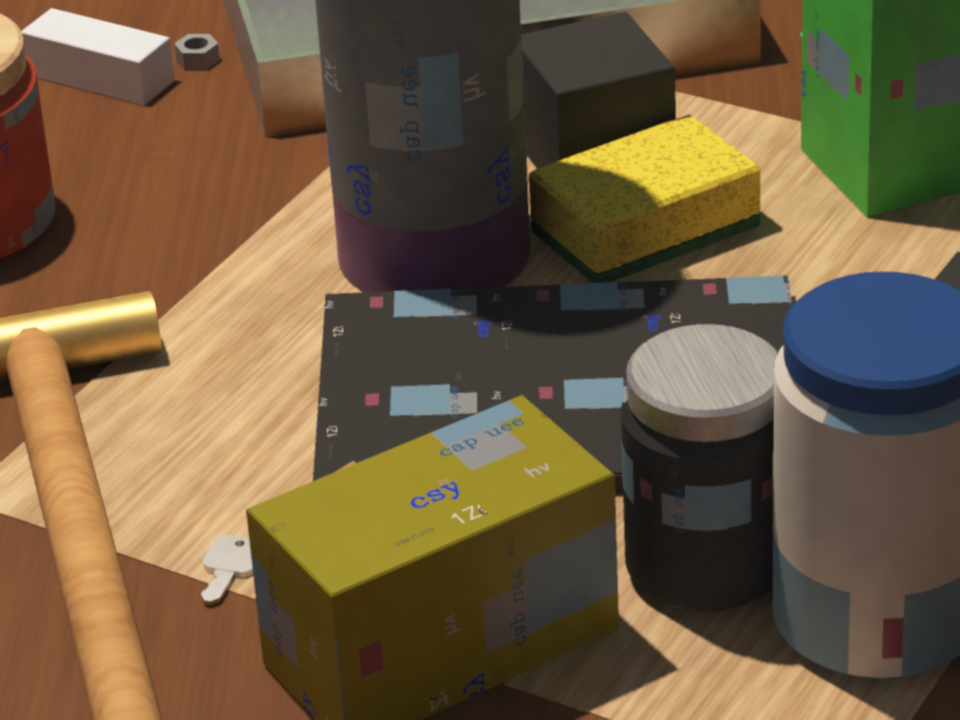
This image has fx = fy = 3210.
Input: Need depth of the nut located at <197, 52> from the camera. I need it in cm. Round it.
Output: 161 cm
Input: In terms of distance from the camera, does the jar located at <700, 467> exceed the cube located at <592, 86>?
Output: no
Input: Answer this for the image: pixel <675, 685> closer to the camera than the sponge located at <644, 199>?
Output: yes
Input: Identify whichever of pixel <461, 430> and pixel <886, 189> lies farther from the camera.
Output: pixel <886, 189>
Input: How far away from the viewer does pixel <698, 299> sit, in cm? Round it.
Output: 141 cm
